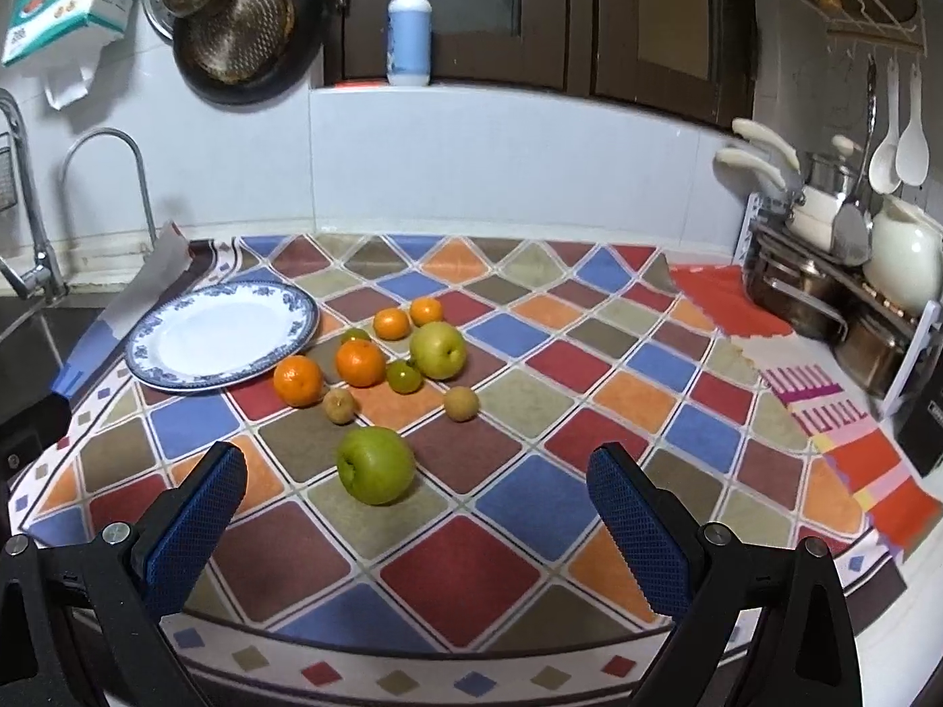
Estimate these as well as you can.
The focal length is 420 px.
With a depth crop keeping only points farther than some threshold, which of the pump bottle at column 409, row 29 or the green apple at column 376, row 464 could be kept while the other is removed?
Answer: the pump bottle
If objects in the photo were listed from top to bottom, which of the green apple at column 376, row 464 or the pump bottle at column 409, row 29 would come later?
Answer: the green apple
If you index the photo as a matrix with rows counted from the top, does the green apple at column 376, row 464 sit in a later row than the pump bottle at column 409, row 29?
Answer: yes
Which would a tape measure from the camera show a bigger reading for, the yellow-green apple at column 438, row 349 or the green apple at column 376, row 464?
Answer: the yellow-green apple
